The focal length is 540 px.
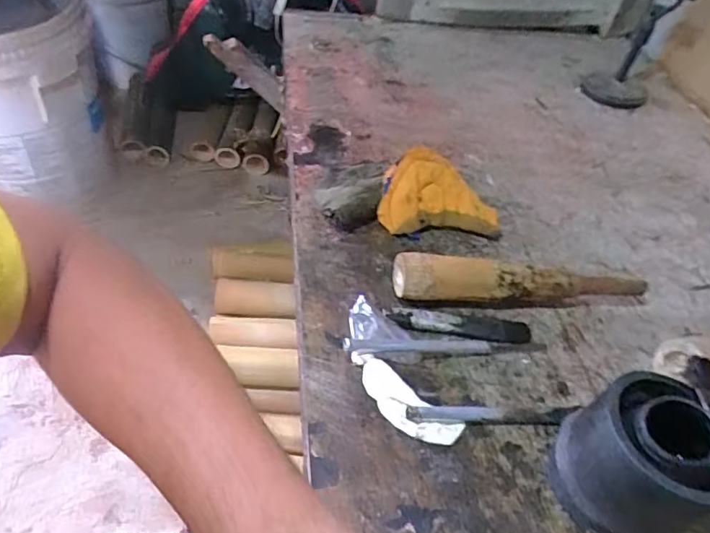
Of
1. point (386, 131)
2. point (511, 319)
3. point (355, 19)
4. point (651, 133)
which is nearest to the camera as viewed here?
point (511, 319)

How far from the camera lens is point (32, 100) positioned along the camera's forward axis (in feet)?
3.384

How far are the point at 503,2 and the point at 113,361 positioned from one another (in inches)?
44.61

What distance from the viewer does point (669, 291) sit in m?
0.688

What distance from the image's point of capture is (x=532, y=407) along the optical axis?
1.733 ft

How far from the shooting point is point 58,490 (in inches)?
35.74

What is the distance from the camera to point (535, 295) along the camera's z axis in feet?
1.977

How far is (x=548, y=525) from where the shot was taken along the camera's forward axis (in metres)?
0.459

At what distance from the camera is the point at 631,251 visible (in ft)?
2.396

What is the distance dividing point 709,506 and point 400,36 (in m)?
0.917

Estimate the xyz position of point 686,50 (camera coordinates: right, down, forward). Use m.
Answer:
(0.620, -0.408, 1.079)

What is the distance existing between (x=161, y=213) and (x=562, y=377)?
46.81 inches

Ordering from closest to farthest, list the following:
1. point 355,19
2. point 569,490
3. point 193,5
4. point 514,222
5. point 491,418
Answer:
point 569,490 < point 491,418 < point 514,222 < point 355,19 < point 193,5

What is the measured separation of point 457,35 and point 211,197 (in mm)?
780

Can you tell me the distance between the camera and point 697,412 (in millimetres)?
416

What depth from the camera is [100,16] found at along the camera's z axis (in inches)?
60.66

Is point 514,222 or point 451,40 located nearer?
point 514,222

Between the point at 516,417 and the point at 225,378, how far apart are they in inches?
12.94

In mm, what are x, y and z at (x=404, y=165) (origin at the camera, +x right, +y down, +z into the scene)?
(60, -126, 682)

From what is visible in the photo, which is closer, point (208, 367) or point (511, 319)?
point (208, 367)

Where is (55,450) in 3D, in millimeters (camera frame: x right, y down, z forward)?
(-550, 338, 947)

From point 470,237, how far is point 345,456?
0.331 meters
